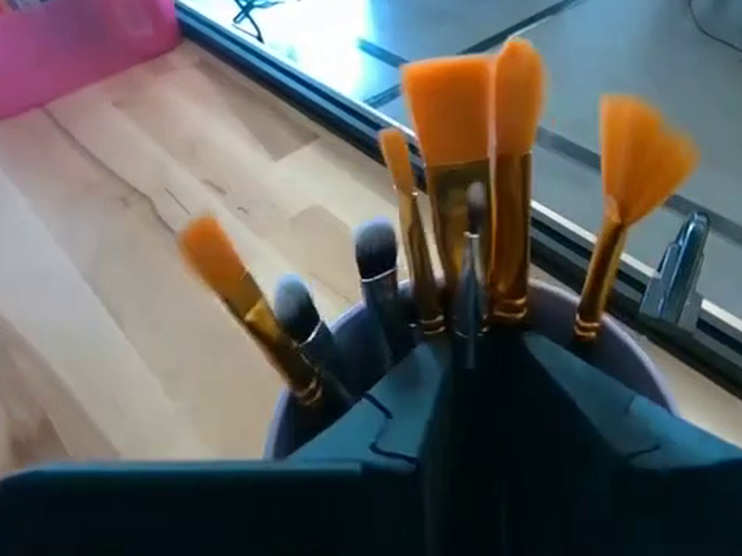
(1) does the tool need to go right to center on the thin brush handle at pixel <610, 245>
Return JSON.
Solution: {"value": true}
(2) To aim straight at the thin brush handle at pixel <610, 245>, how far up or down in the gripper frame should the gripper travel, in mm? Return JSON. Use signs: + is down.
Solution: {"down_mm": -25}
